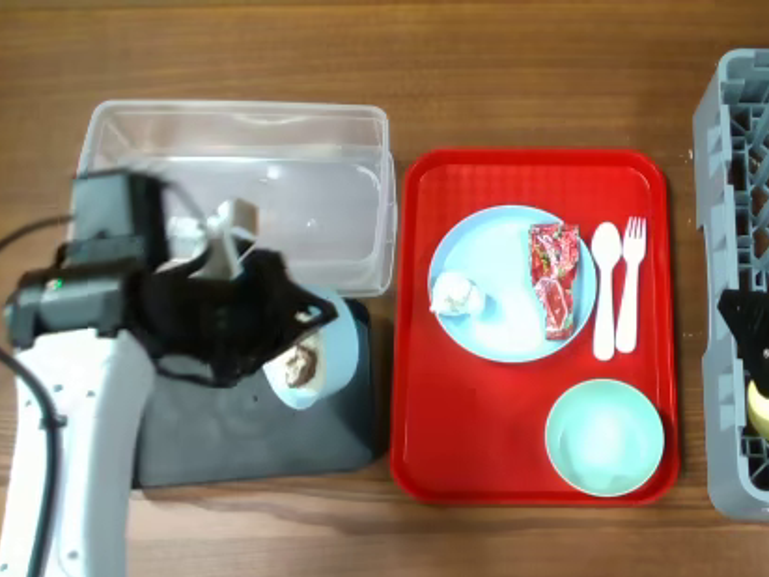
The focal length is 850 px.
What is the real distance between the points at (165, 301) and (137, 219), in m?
0.08
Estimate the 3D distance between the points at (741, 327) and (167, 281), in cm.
37.6
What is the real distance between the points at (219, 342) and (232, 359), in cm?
4.3
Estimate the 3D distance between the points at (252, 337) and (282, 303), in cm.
3.9
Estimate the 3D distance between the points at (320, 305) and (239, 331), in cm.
10.4
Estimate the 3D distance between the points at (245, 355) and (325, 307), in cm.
9.9
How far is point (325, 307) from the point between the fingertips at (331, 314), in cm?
1.0
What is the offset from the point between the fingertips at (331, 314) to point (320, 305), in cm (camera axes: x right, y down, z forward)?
-0.7, -0.8, -1.3
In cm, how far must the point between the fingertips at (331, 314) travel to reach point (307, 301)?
3.1
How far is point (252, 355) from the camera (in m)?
0.67
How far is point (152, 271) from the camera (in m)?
0.54
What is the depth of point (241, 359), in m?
0.67
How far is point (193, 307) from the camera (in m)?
0.61
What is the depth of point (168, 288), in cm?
56.1
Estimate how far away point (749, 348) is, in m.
0.54
